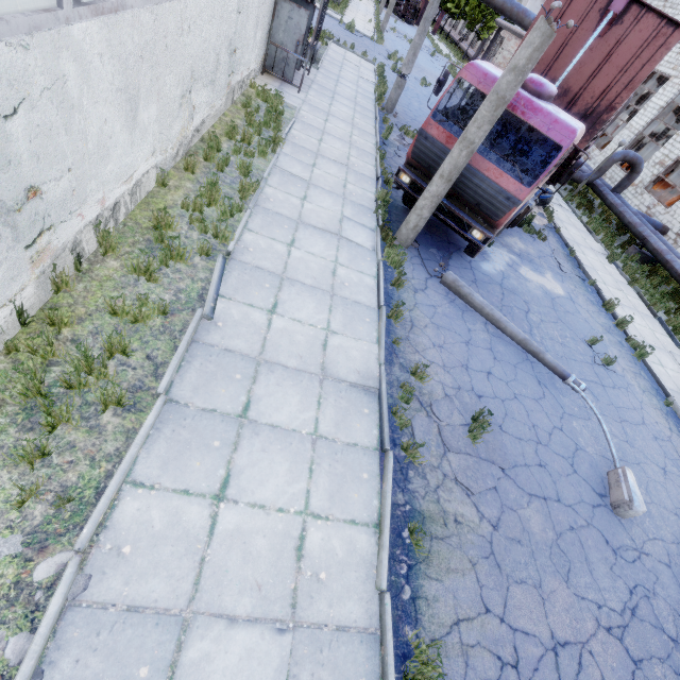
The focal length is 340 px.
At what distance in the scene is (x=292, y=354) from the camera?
541 cm

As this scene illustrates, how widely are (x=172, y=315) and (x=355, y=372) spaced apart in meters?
2.93

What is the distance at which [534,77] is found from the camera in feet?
23.4

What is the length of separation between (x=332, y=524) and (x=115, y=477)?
95.3 inches

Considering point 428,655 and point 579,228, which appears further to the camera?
point 579,228

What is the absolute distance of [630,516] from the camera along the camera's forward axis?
5895 mm

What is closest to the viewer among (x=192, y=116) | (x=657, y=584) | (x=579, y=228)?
(x=657, y=584)

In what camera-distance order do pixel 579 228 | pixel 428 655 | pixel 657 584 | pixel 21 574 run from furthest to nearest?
pixel 579 228, pixel 657 584, pixel 428 655, pixel 21 574

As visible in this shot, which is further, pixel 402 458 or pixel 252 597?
pixel 402 458

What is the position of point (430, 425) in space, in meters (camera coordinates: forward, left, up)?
(5.61, -1.50, -1.41)

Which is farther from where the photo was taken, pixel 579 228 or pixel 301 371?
pixel 579 228

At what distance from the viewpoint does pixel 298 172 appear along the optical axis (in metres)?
9.10

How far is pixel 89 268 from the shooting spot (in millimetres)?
4945

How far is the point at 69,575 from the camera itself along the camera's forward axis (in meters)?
2.90

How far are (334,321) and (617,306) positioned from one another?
10.9 m

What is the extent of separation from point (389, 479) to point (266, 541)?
1.74 m

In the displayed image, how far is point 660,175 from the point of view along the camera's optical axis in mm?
21578

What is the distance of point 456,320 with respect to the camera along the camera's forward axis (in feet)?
25.6

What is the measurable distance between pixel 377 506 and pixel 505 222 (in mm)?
6903

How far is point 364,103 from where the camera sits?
1575 centimetres

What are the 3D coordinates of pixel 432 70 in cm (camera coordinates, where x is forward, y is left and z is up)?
(3088, -844, 2446)

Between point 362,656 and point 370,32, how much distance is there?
1605 inches

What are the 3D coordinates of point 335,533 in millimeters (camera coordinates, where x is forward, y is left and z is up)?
(4047, 57, -2308)
